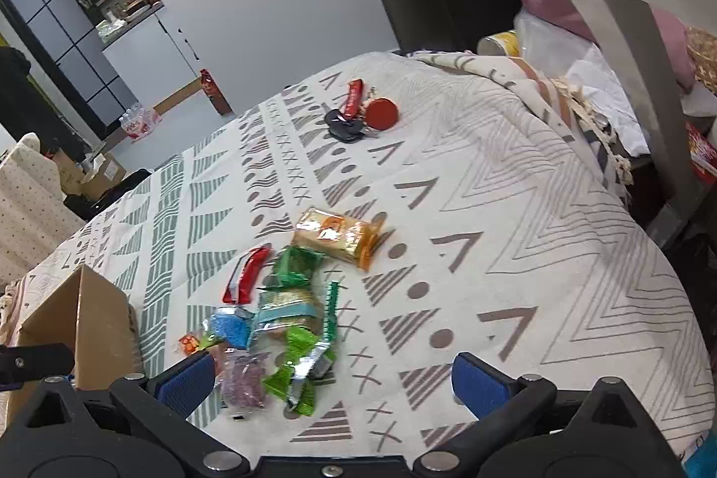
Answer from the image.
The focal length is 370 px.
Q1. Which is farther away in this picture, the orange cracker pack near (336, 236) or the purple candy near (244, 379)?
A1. I'd go with the orange cracker pack.

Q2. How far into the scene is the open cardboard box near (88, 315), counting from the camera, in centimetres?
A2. I'd estimate 31.5cm.

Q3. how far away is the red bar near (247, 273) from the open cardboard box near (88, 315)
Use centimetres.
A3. The distance is about 17.6cm.

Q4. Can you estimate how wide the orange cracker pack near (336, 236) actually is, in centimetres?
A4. Around 4.0cm, I'd say.

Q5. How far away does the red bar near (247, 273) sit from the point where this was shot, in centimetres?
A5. Its depth is about 36.8cm.

